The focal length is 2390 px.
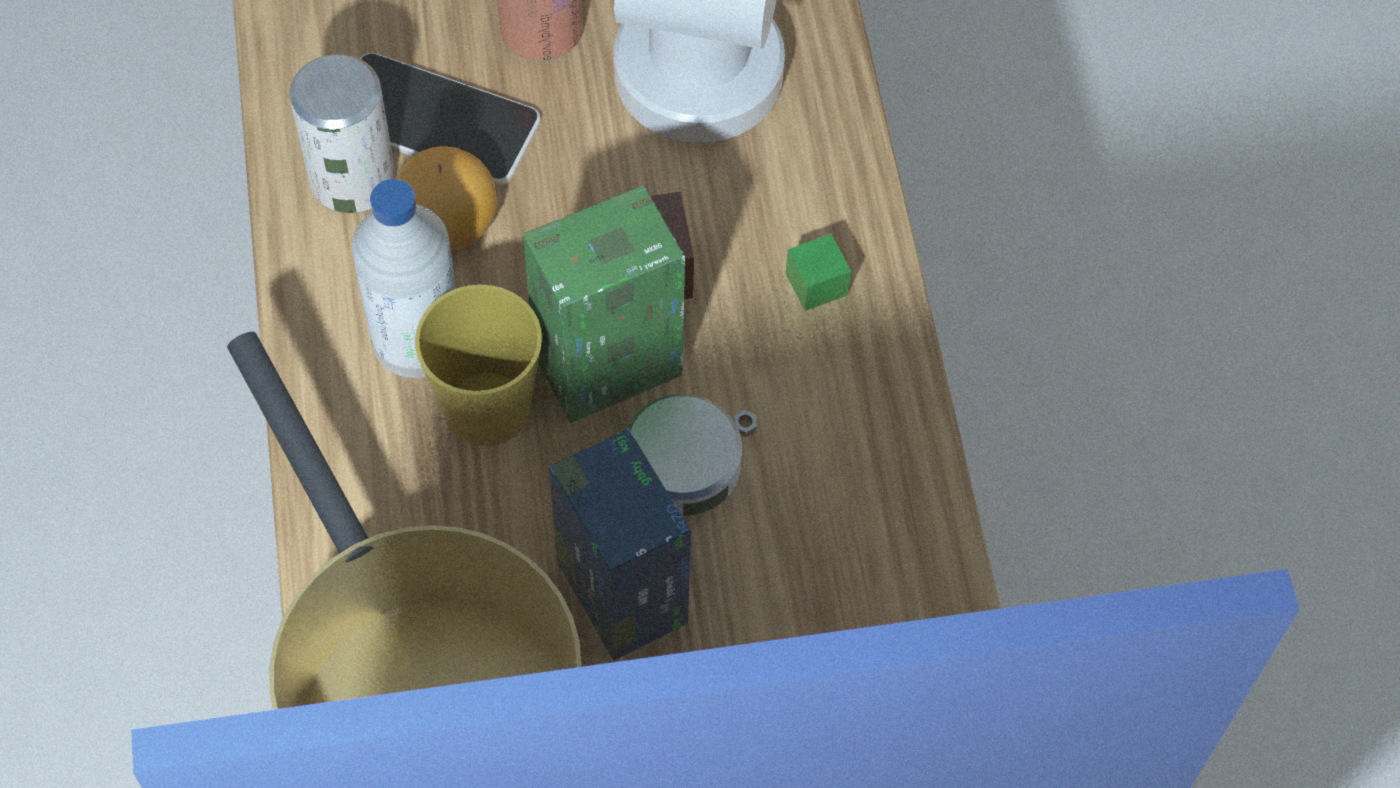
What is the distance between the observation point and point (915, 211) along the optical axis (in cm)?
255.2

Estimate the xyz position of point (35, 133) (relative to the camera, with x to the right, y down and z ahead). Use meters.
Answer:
(-0.717, -0.281, 2.579)

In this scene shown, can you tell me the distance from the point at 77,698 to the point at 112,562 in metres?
0.143

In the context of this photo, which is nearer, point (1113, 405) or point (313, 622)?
point (313, 622)

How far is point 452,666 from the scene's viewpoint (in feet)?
5.418

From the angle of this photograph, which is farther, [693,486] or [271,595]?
[271,595]

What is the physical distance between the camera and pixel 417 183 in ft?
5.777

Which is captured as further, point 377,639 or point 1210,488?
point 1210,488

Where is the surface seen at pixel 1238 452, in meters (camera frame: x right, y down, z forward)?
(0.546, 0.059, 2.422)

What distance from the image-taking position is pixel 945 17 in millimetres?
2674

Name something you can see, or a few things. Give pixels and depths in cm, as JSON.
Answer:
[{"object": "phone", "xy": [453, 117], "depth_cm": 186.3}, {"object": "bottle", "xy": [400, 272], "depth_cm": 163.9}]

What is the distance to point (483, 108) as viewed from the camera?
1867 mm

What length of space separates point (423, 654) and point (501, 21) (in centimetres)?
52.7

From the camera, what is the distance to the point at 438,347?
1703 mm

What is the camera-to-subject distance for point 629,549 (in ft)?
5.023

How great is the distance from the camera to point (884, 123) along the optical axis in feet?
6.159

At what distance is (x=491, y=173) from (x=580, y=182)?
0.069m

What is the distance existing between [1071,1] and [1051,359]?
0.464 meters
